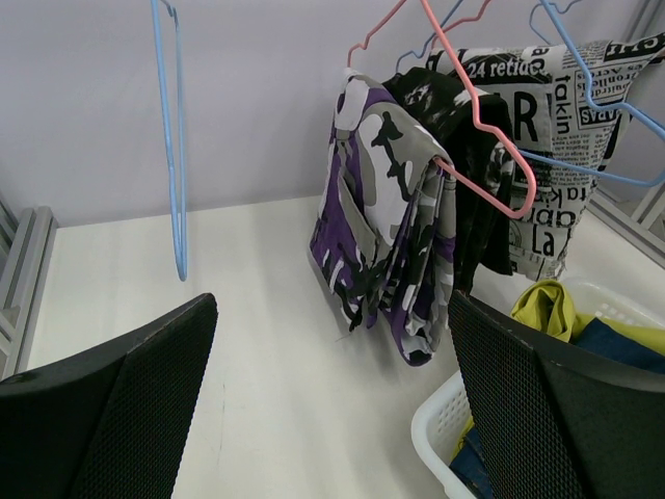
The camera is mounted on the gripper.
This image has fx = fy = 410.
Question: the newsprint trousers at pixel [566, 125] or the surface at [31, 143] nearer to camera
Answer: The newsprint trousers at pixel [566, 125]

Question: From the camera's point of view, which is nearer: the surface at [62, 365] or the surface at [198, 151]?
Answer: The surface at [62, 365]

Question: which is deeper the surface at [185, 136] or the surface at [248, 404]
Answer: The surface at [185, 136]

Question: Looking at this photo, what's the depth of the surface at [35, 182]?
Answer: 66.3 cm

Question: Could you tell me how far apart the surface at [198, 151] and the newsprint trousers at pixel [566, 125] really are?
Answer: 56.7 cm

Question: how far between the surface at [85, 404] and the surface at [62, 365]
Answer: 1.9 cm

Question: What's the camera's distance to the surface at [85, 404]?
Answer: 7.2 cm

